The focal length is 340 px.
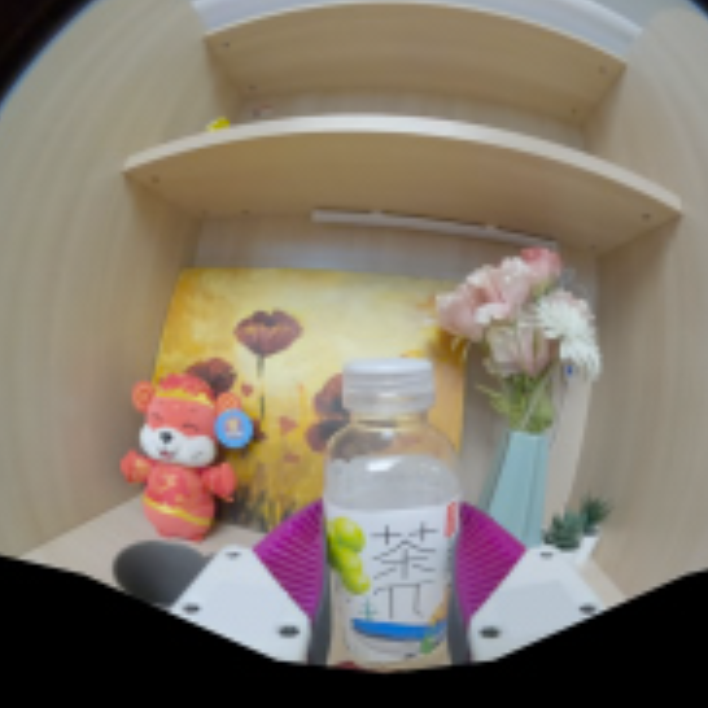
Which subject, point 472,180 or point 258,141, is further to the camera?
point 472,180

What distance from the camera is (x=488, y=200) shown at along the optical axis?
0.399 metres

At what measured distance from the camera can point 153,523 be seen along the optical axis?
1.178ft

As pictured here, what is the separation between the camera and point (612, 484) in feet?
1.177

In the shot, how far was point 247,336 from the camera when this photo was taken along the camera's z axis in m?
0.503

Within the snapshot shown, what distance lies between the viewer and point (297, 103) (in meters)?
0.567

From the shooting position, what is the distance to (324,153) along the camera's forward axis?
13.53 inches

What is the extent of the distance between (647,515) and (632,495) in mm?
49

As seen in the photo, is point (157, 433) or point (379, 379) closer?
point (379, 379)

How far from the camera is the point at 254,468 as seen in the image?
45.4 cm

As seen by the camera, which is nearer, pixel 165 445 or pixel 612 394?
pixel 165 445

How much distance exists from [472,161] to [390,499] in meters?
0.348

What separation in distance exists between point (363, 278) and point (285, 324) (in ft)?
0.441

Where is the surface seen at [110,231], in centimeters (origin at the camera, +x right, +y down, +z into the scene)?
(-35.0, -17.4, 36.1)

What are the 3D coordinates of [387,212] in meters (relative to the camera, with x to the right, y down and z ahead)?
(0.048, -0.225, 0.506)

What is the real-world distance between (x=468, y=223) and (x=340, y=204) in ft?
0.667

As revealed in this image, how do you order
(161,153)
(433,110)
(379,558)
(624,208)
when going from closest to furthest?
(379,558) < (624,208) < (161,153) < (433,110)

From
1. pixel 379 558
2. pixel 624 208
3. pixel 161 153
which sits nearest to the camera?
pixel 379 558

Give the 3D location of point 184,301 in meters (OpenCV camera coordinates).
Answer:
(-0.296, -0.092, 0.536)

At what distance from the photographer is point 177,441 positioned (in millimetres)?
371

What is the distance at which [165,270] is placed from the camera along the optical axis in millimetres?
514

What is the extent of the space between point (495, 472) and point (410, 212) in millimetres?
397

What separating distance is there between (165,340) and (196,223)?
233mm
